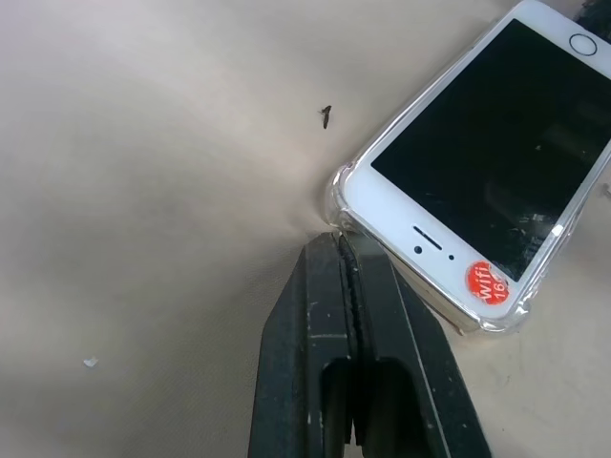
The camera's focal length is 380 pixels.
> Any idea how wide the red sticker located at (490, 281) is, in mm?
12 millimetres
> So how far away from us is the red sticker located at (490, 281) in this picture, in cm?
9.9 centimetres
